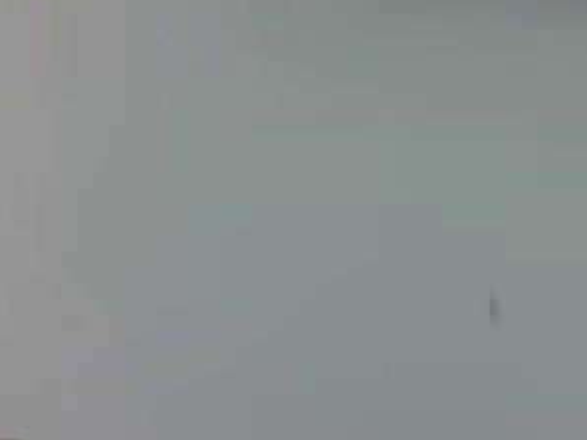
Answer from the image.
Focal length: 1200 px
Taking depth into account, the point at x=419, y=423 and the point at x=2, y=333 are 15.1 centimeters apart.
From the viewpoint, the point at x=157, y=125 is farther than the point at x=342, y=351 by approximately 6.6 centimeters.
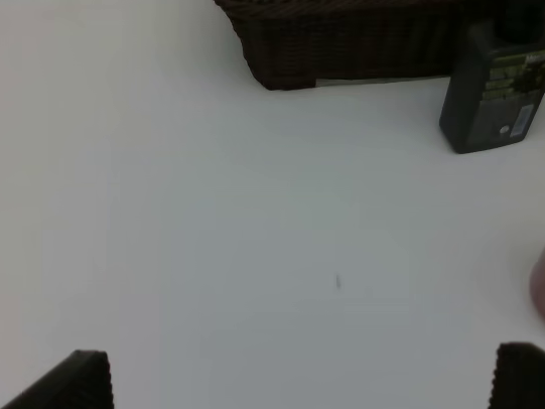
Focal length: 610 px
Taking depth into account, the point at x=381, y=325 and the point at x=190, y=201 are 17.6 centimeters apart.
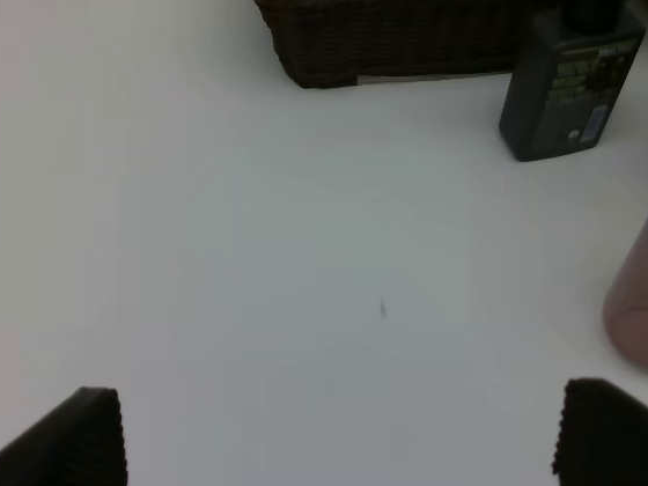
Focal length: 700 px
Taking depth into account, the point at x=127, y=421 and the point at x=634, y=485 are 33.8 centimeters apart.
